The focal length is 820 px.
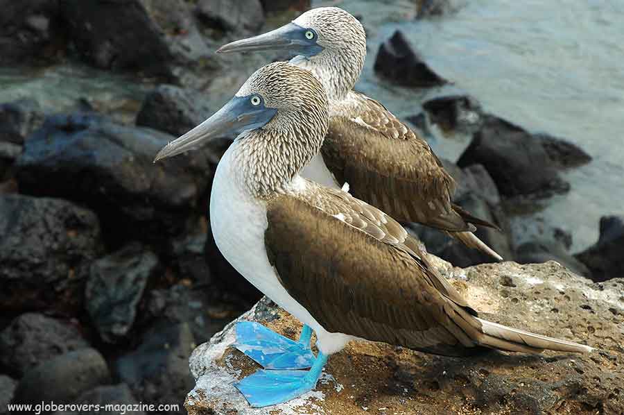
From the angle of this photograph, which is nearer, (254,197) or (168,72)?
(254,197)

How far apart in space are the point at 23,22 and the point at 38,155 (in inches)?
258

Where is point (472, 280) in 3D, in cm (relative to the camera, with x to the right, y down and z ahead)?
(110, 50, 558)

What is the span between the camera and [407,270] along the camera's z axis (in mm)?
4191

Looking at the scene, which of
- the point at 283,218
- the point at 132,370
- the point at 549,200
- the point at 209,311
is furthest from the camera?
the point at 549,200

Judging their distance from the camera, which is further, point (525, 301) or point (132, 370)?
point (132, 370)

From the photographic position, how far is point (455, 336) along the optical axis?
4262mm

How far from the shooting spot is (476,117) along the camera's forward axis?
1488 centimetres

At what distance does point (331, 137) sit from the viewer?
5.39m

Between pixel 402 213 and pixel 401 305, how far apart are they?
152 cm

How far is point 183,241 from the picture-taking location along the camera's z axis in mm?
10000

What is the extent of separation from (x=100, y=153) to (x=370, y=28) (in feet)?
33.3

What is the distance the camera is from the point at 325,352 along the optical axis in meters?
4.49

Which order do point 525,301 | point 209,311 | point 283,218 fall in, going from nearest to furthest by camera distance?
point 283,218, point 525,301, point 209,311

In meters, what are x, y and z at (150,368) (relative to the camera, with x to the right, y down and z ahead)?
(-1.52, 1.51, 7.64)

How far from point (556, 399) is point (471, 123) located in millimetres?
10842

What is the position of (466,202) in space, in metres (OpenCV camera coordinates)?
(1.97, -0.06, 10.42)

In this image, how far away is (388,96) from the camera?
1551 centimetres

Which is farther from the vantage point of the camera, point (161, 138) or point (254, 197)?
point (161, 138)

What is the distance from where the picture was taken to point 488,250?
5.62m

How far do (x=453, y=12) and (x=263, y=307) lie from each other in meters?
15.6

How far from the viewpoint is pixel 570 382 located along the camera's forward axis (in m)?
4.45

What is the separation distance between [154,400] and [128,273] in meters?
1.97
